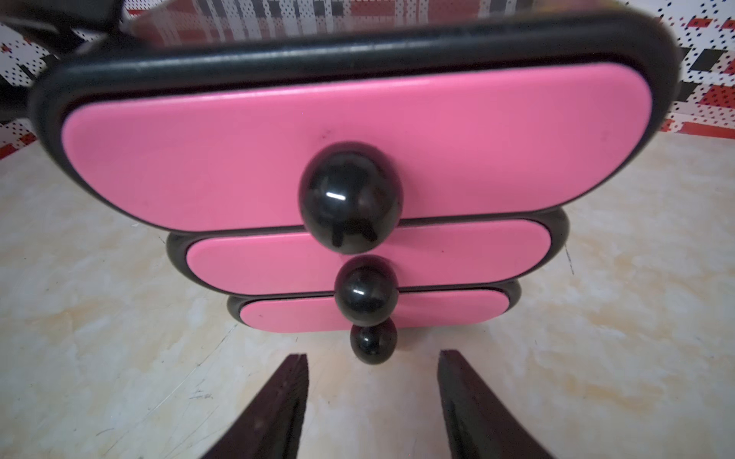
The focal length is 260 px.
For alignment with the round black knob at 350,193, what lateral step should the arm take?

It's 6 millimetres to the left.

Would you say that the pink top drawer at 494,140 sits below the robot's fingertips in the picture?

No.

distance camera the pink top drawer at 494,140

Looks like 76 millimetres.

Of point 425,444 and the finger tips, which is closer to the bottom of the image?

Point 425,444 is closer to the bottom edge than the finger tips.

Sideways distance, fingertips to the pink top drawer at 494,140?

36 millimetres to the right to line up with the pink top drawer at 494,140.

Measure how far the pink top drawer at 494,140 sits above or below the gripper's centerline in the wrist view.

I'd say 75 millimetres up.

